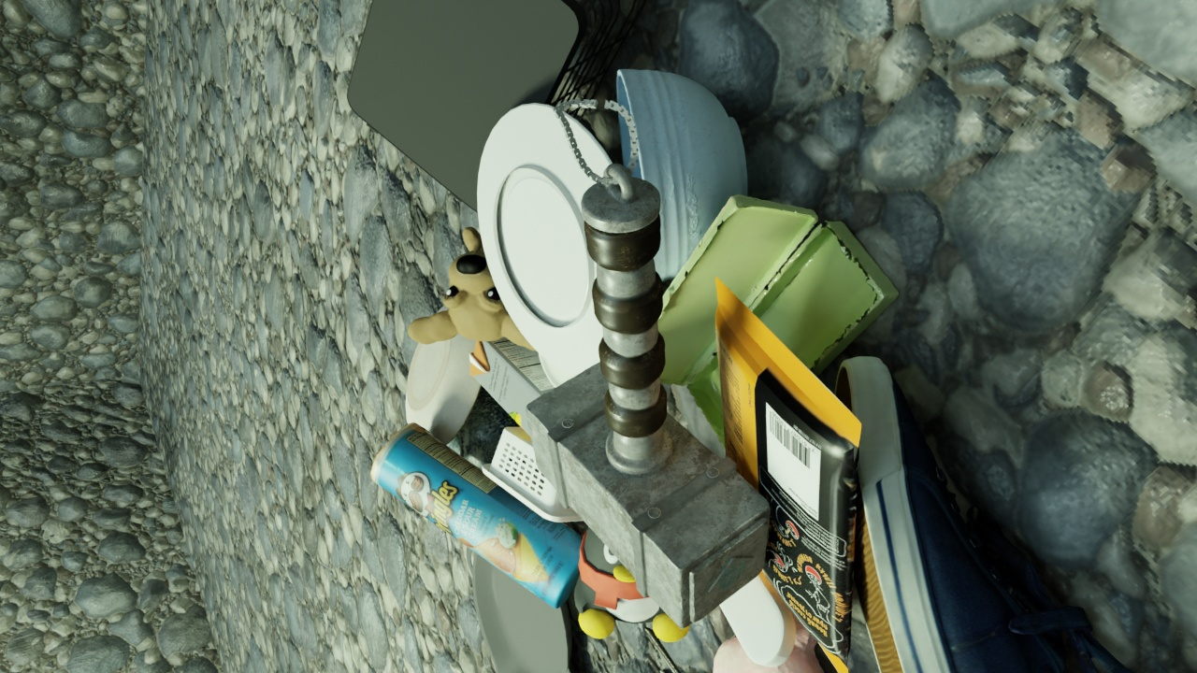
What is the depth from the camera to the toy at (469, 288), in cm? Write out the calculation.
Edges: (408, 335), (522, 335)
Real size parallel to the image plane ~ 10.8 cm
Apparent size = 522 - 408 = 114 px
Focal length ~ 860 px
Distance = focal length * real size / apparent size = 860 * 10.8 / 114 = 81.5 cm
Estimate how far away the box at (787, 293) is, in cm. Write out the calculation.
Edges: (664, 381), (848, 229)
Real size parallel to the image plane ~ 16.5 cm
Apparent size = sqrt((848 - 664)**2 + (381 - 229)**2) = 239 px
Distance = focal length * real size / apparent size = 860 * 16.5 / 239 = 59.4 cm
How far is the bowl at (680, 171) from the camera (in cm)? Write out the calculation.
Edges: (620, 69), (680, 269)
Real size parallel to the image plane ~ 14.5 cm
Apparent size = sqrt((680 - 620)**2 + (269 - 69)**2) = 209 px
Distance = focal length * real size / apparent size = 860 * 14.5 / 209 = 59.7 cm
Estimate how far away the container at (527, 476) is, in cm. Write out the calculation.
Edges: (506, 427), (568, 523)
Real size parallel to the image plane ~ 10.7 cm
Apparent size = sqrt((568 - 506)**2 + (523 - 427)**2) = 114 px
Distance = focal length * real size / apparent size = 860 * 10.7 / 114 = 80.7 cm
